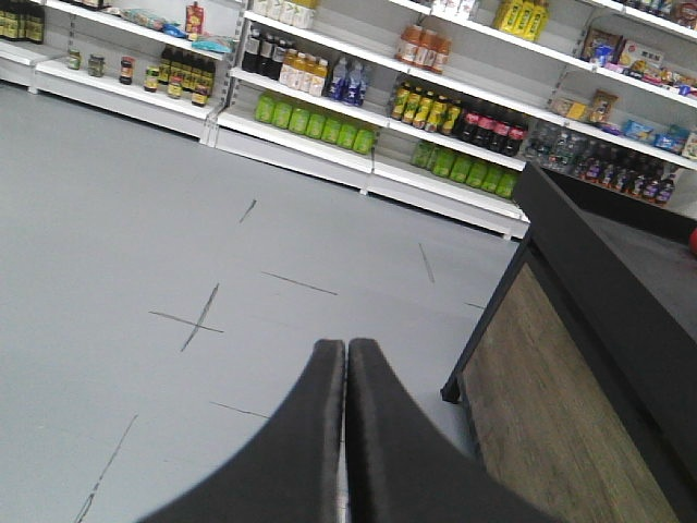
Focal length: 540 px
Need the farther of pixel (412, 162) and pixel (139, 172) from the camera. Pixel (412, 162) lies farther out.
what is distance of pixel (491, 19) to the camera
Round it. Close to 10 feet.
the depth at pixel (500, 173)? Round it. The depth is 11 feet.
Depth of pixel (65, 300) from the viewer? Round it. Pixel (65, 300) sits about 6 feet away.
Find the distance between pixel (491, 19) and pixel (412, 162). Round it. I get 3 feet.
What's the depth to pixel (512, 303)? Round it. Roughly 5 feet.
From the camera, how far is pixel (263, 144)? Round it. Looks like 11 feet.
